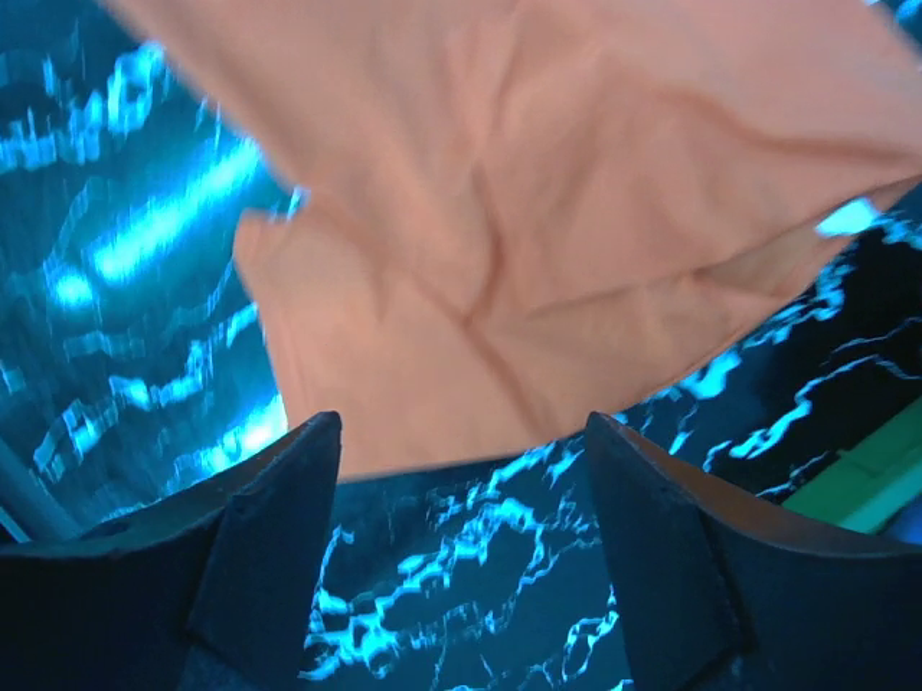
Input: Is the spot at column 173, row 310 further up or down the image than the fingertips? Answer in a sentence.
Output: In the image, the spot at column 173, row 310 appears further up.
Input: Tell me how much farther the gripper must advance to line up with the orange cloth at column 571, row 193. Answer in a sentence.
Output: The forward offset of the orange cloth from the gripper's fingertips along the tool axis is 17.3 cm.
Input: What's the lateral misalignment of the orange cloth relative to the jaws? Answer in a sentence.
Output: Taken left-right from the claw, the orange cloth is located 5.7 cm right.
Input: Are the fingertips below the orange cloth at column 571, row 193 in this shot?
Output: Yes.
